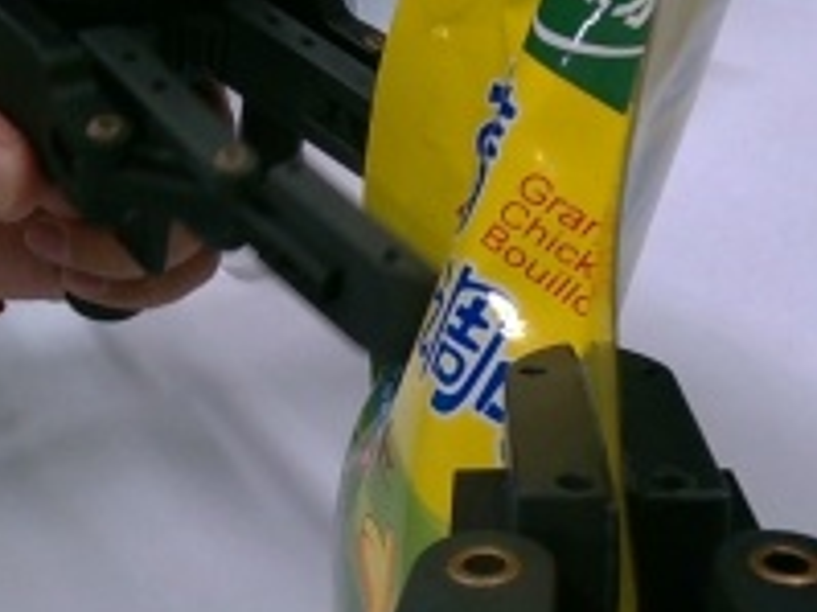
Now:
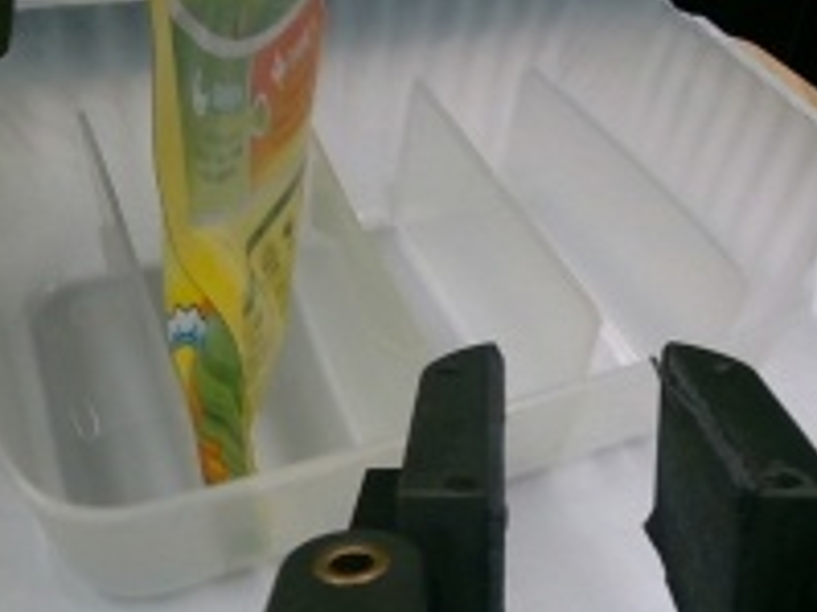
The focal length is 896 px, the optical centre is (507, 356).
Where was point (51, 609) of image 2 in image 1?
[214, 284]
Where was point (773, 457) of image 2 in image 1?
on the gripper
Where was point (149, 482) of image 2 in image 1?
hidden
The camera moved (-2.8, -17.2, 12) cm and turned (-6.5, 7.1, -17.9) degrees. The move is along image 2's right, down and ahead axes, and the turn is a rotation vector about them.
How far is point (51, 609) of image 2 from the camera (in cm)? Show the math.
In image 1: (214, 284)
Lens distortion: small
Without the rotation = (214, 284) rotated by (6.5, -7.1, 17.9) degrees = (135, 64)
Parallax in y = 64 - 609 = -545 px
Pixels from centre = 64 - 356 = -292 px
Depth = (focal length * move down - pixels from centre * move ahead) / parallax = (896 * (-17.2) - (-292) * 12) / (-545) = (-15411.2 - (-3504)) / (-545) = -11907.2 / (-545) = 21.8 cm
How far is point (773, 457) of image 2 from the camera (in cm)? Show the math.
In image 1: it moves with the camera, so can't triangulate
Depth by eye: about 8.0 cm
